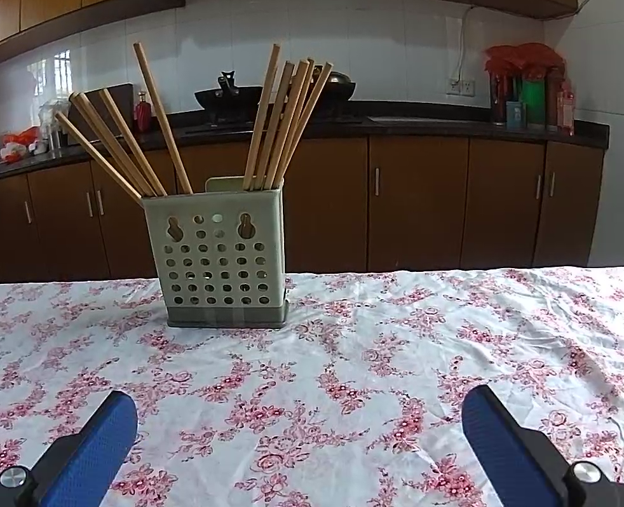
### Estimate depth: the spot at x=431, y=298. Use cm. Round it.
45 cm

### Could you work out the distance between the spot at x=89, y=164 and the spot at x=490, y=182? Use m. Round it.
1.66 m

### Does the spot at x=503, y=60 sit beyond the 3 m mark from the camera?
no

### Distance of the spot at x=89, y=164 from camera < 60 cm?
no

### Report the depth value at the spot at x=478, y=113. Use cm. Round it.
191 cm

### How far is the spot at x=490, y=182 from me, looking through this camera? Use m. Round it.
1.49 m

